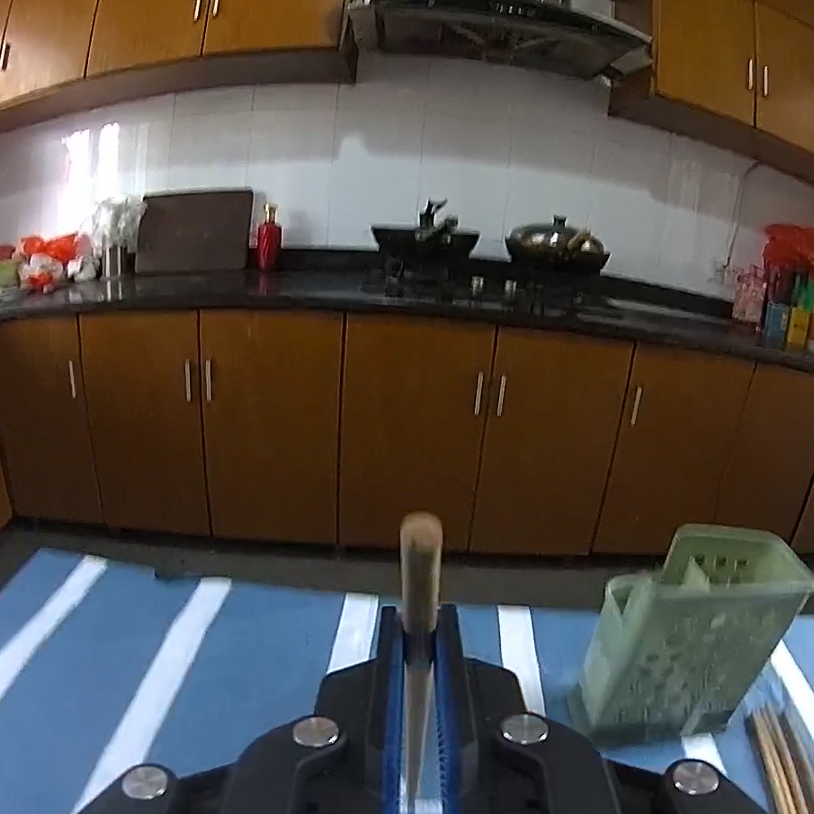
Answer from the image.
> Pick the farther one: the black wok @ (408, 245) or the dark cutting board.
the dark cutting board
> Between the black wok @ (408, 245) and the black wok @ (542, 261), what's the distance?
approx. 390 mm
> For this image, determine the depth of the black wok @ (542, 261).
approx. 1479 mm
